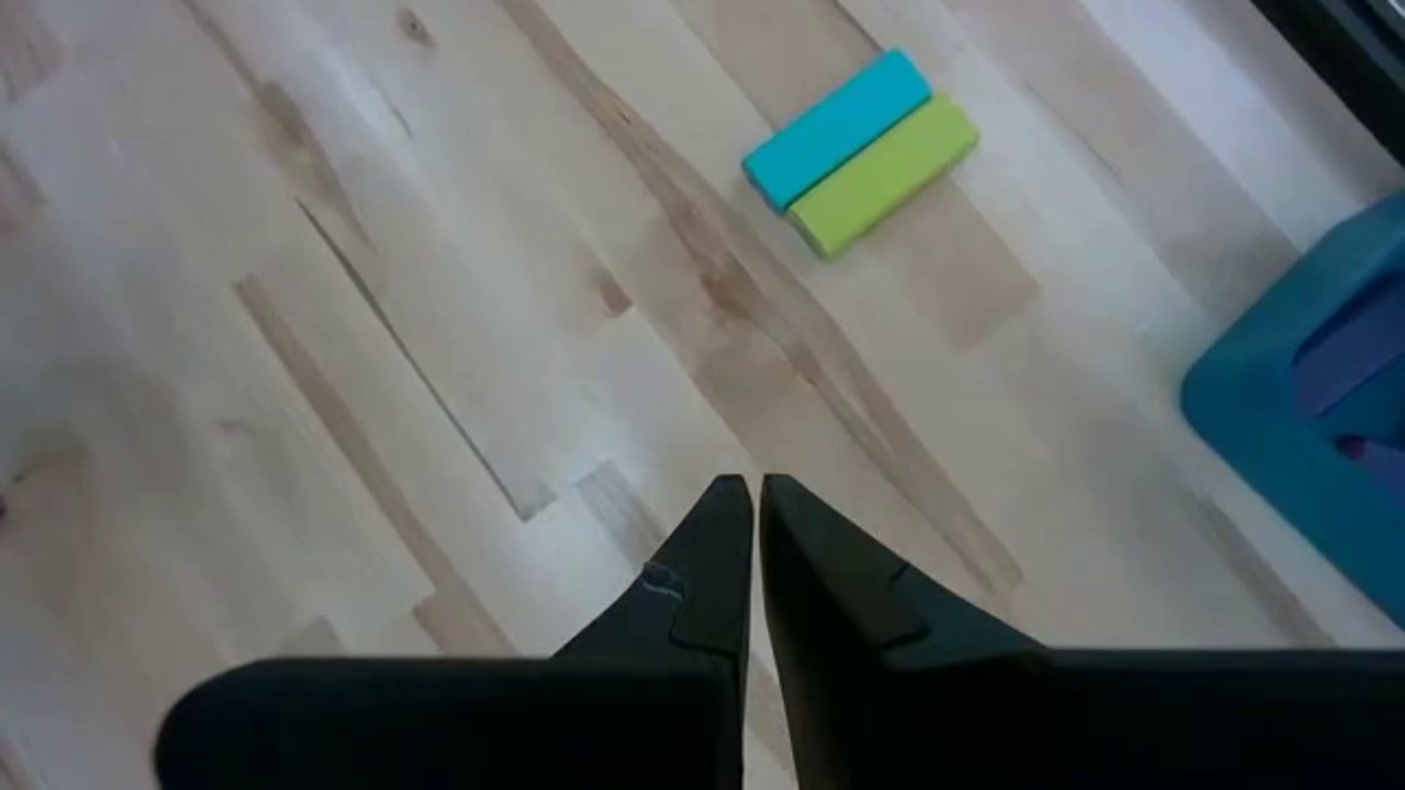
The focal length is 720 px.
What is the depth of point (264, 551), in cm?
28.8
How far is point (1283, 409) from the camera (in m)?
0.21
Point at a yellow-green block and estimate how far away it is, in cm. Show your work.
Location: (934, 134)
Opposite edges: (806, 235), (962, 114)
Size in pixels = √((962 − 806)² + (235 − 114)²) = 197 px
Actual size ≈ 7.7 cm
Distance = focal length × actual size ÷ size in pixels = 720 × 7.7 ÷ 197 = 28.1 cm
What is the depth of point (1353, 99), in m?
0.28
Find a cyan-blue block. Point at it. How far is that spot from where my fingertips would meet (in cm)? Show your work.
Where the fingertips would meet: pixel (768, 510), depth ≈ 10.9 cm
Cyan-blue block: pixel (846, 121), depth ≈ 27.6 cm
Ahead = object depth − fingertip depth = 27.6 − 10.9 = 16.7 cm
Right of the fingertips ≈ 4.7 cm
Down from the fingertips ≈ -12.2 cm
Straight-line distance = √(ahead² + right² + down²) = √(16.7² + 4.7² + (-12.2)²) = 21.2 cm
